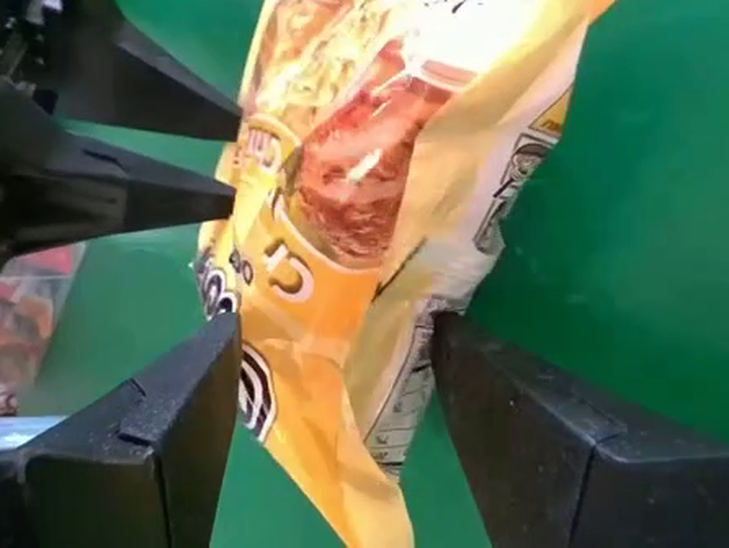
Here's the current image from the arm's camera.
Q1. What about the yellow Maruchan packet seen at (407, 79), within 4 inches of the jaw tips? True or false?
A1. true

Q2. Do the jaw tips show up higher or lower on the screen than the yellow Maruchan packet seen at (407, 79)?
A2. lower

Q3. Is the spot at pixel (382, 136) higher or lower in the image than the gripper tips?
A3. higher

